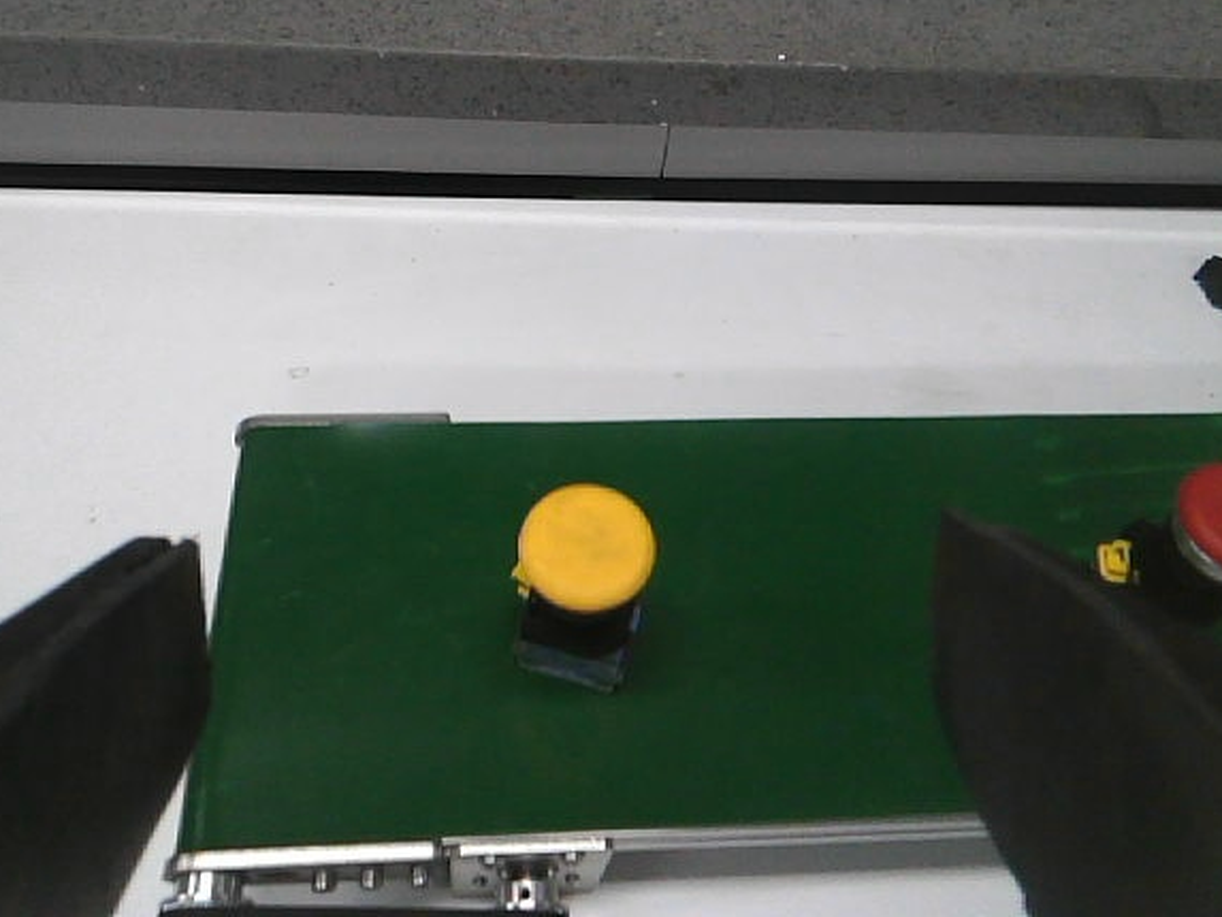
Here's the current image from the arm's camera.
Input: Would the yellow button at (587, 542) make it through a 3 cm-wide passage?
Output: no
Input: What's the depth of the red button at (1212, 500) in this frame?
Output: approximately 32.4 cm
